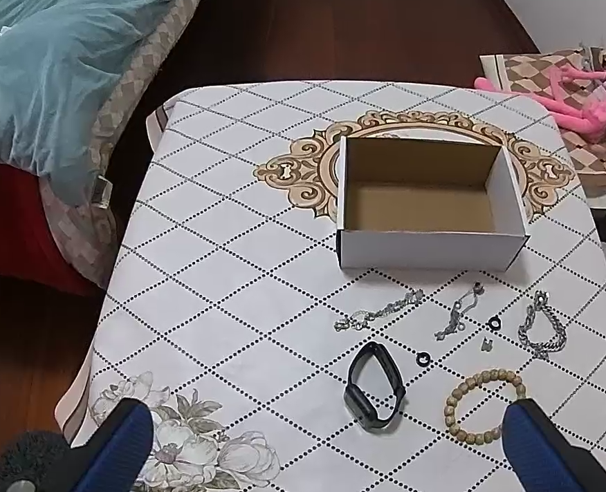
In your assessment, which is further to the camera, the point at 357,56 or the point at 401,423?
the point at 357,56

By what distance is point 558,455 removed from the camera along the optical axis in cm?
7.5

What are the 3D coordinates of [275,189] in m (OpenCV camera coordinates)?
(-0.032, -0.066, 0.492)

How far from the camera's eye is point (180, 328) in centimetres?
40.9

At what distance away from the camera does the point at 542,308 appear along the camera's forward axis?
0.388 m

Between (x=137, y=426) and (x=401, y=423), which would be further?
(x=401, y=423)

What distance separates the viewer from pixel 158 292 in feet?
1.417

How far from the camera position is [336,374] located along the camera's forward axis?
1.226 feet

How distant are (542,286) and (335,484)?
292mm

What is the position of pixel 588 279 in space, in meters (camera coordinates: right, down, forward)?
(0.321, 0.032, 0.400)

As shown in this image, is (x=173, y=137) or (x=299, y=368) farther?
(x=173, y=137)

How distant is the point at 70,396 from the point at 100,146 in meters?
0.393

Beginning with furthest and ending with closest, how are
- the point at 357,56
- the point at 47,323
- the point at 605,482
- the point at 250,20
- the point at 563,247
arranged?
the point at 250,20 > the point at 357,56 > the point at 47,323 > the point at 563,247 > the point at 605,482

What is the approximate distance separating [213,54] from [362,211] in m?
1.256

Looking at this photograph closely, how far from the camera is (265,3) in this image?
164.8cm

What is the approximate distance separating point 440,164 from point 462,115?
0.486 ft

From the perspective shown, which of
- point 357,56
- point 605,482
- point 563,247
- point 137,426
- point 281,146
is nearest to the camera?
point 605,482

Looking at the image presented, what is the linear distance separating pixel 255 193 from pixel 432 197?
0.204m

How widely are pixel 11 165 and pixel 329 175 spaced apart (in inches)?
17.78

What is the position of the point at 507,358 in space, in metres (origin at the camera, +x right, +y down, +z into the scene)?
(0.197, 0.107, 0.365)

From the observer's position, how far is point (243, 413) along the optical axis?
360mm

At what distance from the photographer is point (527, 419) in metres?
0.091

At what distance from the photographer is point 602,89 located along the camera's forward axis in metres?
0.757
